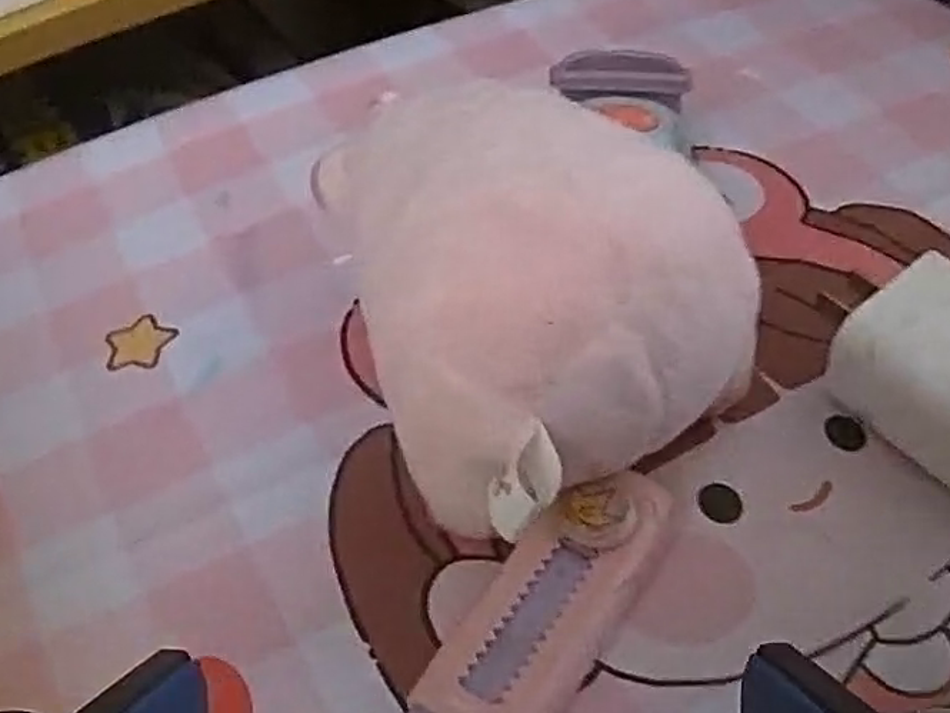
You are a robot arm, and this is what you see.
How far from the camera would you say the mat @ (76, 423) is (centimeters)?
around 25.4 cm

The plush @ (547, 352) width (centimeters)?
around 7.4 cm

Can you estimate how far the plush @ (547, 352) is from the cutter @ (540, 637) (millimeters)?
around 53 mm

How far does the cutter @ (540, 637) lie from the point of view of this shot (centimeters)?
around 19.2 cm

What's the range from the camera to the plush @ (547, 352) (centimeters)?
around 18.1 cm

